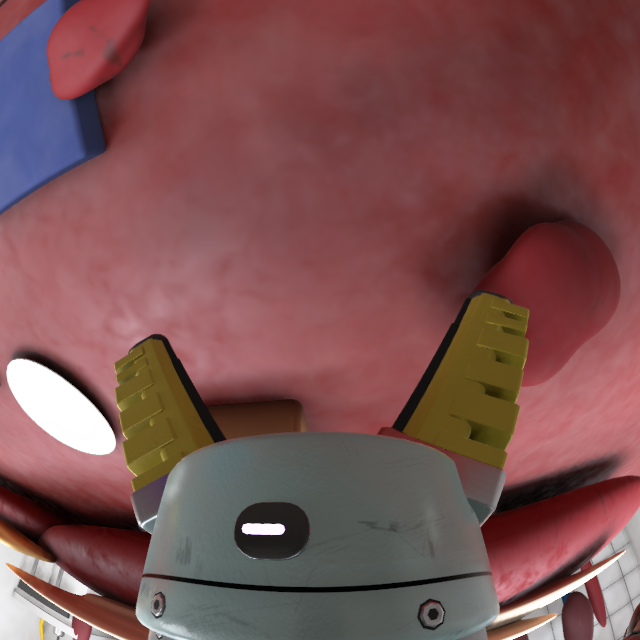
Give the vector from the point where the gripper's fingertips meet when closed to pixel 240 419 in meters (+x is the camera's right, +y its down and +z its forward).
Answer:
(-0.069, 0.079, 0.144)

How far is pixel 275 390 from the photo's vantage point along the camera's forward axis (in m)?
0.274

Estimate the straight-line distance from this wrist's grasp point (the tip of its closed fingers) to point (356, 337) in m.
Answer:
0.128

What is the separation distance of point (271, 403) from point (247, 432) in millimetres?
37

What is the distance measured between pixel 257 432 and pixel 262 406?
0.029 m

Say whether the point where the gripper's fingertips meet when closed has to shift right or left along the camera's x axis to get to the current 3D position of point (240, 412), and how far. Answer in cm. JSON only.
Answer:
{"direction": "left", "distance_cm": 7.1}

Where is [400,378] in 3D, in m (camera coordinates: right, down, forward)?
(0.072, 0.052, 0.269)

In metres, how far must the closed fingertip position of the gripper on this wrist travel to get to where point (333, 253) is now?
0.101

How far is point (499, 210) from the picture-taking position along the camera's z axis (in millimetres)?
184

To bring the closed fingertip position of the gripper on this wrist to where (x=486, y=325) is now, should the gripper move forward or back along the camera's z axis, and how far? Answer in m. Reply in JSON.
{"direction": "back", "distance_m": 0.033}

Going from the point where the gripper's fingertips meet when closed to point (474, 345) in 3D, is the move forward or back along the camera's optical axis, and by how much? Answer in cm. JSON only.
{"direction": "back", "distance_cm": 3.9}

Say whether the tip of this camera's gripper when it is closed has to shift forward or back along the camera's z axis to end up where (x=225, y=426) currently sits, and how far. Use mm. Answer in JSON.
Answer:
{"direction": "forward", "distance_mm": 139}

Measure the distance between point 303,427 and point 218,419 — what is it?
7.8 cm

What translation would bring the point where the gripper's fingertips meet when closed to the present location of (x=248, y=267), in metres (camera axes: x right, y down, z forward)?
(-0.047, -0.045, 0.089)

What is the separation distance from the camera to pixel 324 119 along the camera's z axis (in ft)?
0.507

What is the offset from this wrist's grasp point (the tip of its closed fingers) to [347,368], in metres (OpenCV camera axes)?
(0.025, 0.031, 0.142)

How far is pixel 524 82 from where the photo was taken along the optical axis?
0.430 ft

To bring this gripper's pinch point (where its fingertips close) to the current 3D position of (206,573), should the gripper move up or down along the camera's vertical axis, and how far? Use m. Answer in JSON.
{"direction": "down", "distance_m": 0.022}

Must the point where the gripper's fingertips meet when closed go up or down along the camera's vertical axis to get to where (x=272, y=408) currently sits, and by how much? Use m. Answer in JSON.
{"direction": "down", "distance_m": 0.069}

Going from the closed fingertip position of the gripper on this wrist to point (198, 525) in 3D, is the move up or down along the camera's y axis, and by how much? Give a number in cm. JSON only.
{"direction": "down", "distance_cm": 1.9}
